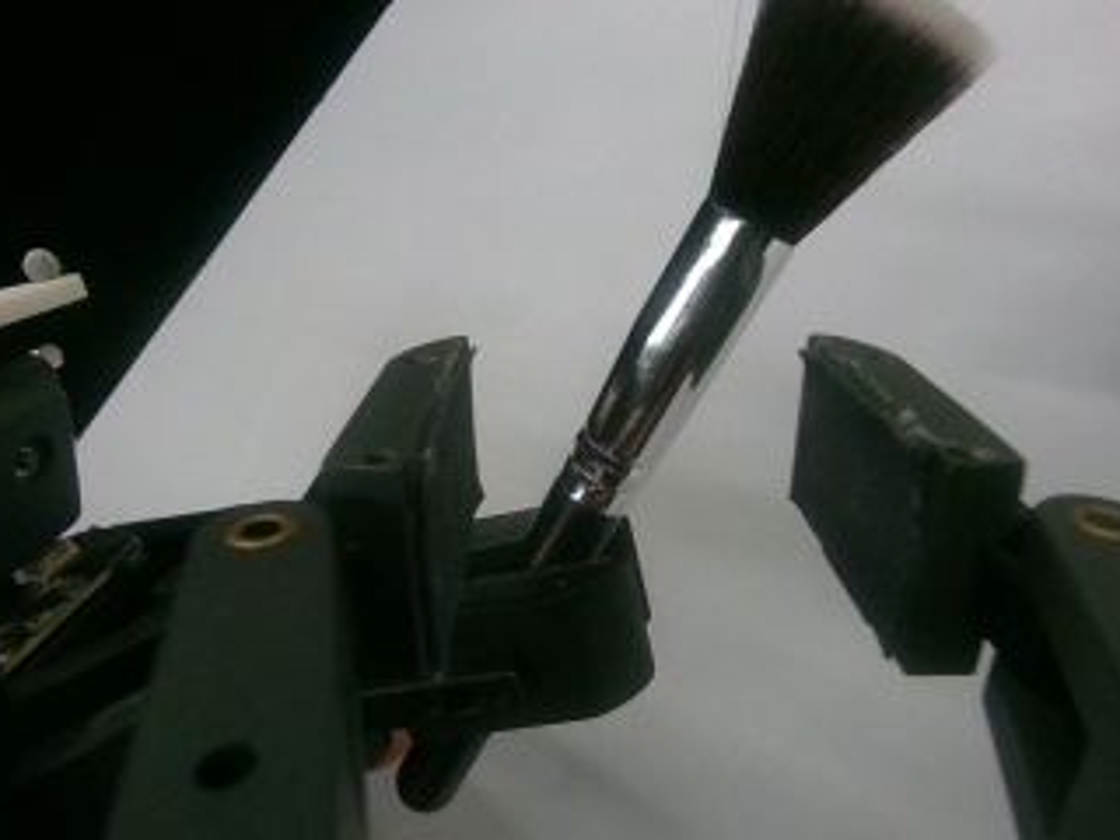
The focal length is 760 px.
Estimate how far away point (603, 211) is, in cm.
29.7
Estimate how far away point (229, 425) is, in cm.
35.4
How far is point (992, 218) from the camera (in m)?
0.21
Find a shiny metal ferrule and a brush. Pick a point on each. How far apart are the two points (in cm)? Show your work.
Shiny metal ferrule: at (726, 264), depth ≈ 9.7 cm
Brush: at (859, 64), depth ≈ 8.0 cm
Gap across the image ≈ 2.1 cm
Depth gap = 9.7 - 8.0 = 1.7 cm
Distance = sqrt(gap across the image^2 + depth gap^2) = sqrt(2.1^2 + 1.7^2) = 2.7 cm
